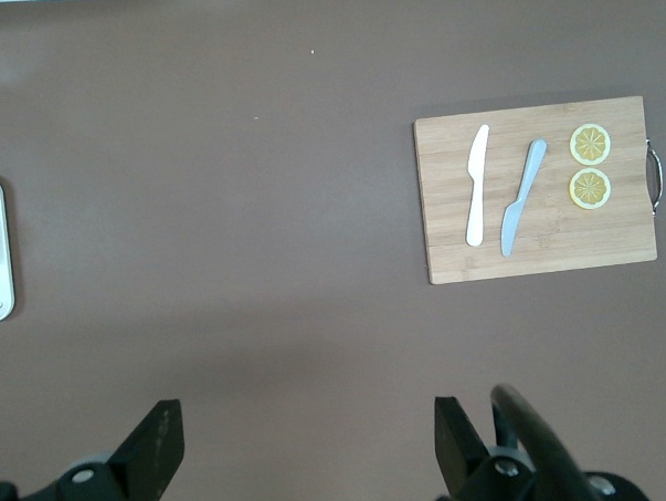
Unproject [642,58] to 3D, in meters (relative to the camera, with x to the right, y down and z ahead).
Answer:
(0.450, -0.280, 0.611)

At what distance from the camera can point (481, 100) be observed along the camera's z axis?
0.62m

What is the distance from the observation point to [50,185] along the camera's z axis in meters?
0.63

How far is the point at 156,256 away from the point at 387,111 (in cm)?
40.0

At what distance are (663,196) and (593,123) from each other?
0.15m

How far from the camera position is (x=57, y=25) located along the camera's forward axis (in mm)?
626

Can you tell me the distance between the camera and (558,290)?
2.037 feet

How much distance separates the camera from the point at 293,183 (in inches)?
24.61

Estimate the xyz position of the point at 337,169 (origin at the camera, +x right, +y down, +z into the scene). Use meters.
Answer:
(0.006, -0.118, 0.623)

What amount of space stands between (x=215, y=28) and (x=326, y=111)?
0.20 metres

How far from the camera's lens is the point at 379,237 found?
2.048 ft

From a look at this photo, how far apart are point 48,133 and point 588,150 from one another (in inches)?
31.07

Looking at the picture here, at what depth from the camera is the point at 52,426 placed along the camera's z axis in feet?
2.10

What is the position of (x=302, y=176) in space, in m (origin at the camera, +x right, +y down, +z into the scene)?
(-0.045, -0.108, 0.625)

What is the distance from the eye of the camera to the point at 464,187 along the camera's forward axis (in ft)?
1.99

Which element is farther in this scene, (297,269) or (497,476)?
(297,269)

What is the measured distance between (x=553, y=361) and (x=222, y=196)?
544 millimetres

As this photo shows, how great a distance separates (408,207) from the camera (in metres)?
0.62

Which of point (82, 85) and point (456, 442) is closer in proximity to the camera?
point (456, 442)

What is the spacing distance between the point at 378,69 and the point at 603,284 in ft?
1.50

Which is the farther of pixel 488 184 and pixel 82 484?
pixel 488 184
